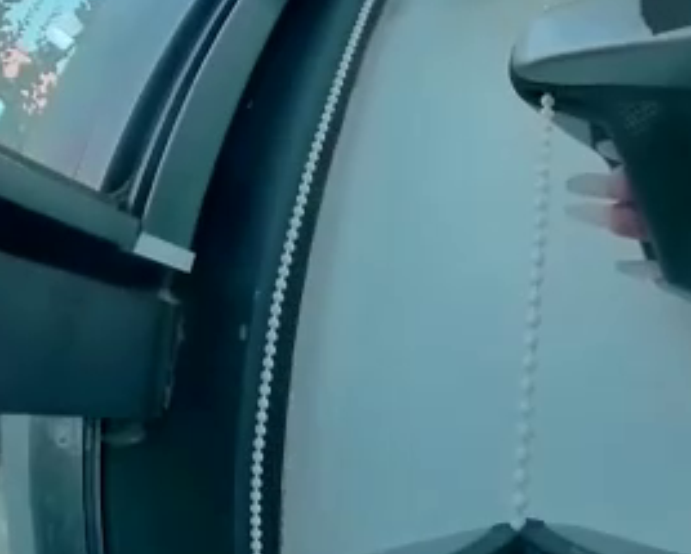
What's the z-distance of the spot at pixel <568, 55> from the camera in cm? Format: JSON
Answer: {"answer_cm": 9.5}
What's the z-distance of the spot at pixel <364, 506> from the camera in cm? Format: JSON
Answer: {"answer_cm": 18.2}
What's the z-distance of the spot at pixel <261, 398> from the camera in cm? Format: JSON
Answer: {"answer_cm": 20.1}
